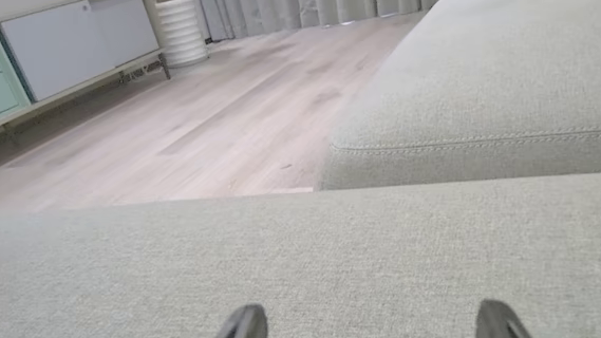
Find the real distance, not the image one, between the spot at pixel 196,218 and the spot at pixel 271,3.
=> Just about 3.77 m.
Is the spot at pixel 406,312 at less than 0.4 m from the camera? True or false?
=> True
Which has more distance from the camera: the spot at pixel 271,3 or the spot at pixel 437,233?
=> The spot at pixel 271,3 is the more distant one.
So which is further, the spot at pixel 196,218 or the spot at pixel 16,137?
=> My answer is the spot at pixel 16,137.
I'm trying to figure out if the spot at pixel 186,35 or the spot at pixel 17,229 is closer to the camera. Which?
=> I'd say the spot at pixel 17,229.
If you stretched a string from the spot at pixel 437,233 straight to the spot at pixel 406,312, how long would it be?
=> It's about 0.07 m.
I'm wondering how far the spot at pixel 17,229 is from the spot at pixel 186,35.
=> Roughly 3.14 m.
